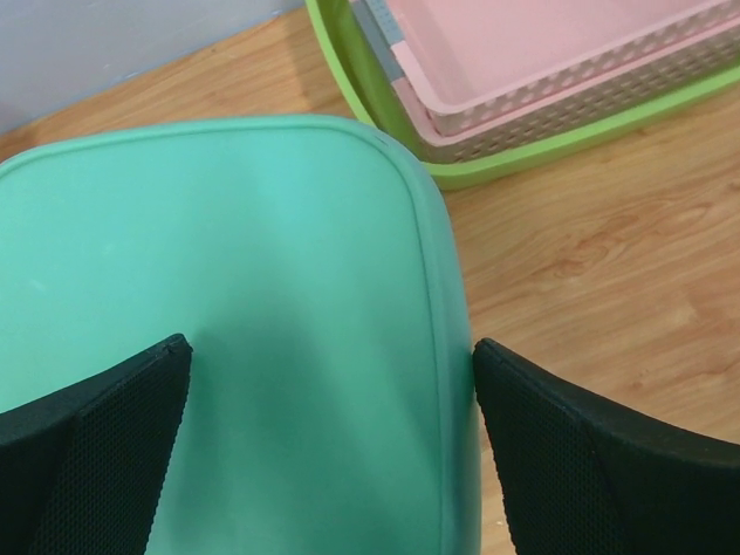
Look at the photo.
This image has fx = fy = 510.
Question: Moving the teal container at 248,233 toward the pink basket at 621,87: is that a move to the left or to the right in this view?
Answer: Right

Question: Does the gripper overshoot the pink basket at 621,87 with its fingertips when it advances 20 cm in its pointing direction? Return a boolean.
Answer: False

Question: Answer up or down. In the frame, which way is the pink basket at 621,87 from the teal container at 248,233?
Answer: Up

